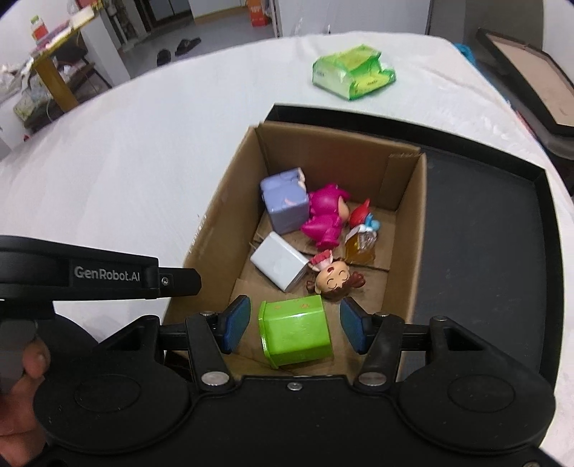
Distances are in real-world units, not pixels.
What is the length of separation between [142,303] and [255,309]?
0.139 m

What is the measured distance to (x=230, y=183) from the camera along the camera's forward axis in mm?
206

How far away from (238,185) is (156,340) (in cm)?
16.6

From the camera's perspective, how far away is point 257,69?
0.459 meters

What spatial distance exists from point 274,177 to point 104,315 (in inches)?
10.60

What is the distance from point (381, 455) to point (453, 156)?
371 mm

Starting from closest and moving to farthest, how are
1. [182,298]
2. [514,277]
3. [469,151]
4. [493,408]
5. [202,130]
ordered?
[493,408] < [182,298] < [514,277] < [469,151] < [202,130]

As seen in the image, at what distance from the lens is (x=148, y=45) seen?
1.796 metres

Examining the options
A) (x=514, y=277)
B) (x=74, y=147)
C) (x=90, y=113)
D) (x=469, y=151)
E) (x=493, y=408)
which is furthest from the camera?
(x=90, y=113)

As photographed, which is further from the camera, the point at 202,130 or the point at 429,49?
the point at 429,49

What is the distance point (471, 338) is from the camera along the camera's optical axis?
0.069 meters

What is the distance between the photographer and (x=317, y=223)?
240 millimetres

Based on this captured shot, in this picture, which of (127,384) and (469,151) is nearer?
(127,384)

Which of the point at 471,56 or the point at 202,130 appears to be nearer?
the point at 202,130

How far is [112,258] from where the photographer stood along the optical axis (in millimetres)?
80

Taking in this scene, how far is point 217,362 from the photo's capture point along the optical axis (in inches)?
2.49

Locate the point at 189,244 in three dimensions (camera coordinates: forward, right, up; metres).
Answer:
(0.290, -0.121, -0.008)

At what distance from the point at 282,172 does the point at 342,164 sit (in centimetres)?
6.5

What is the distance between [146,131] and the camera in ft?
1.348

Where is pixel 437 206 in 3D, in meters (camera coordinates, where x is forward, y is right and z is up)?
(0.282, 0.168, 0.036)

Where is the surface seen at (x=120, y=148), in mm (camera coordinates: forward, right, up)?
(401, -324, 164)

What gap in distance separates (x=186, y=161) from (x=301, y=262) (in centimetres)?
24.1

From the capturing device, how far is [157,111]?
0.437 metres
